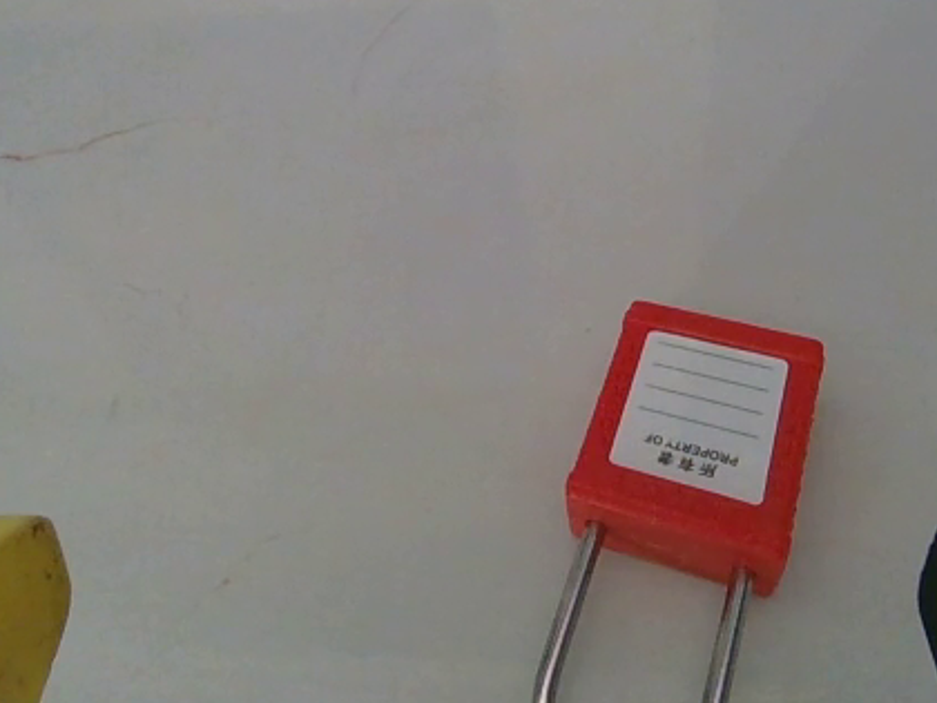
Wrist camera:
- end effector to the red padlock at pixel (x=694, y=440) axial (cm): 6
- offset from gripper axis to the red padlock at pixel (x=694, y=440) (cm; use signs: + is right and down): [4, 3]
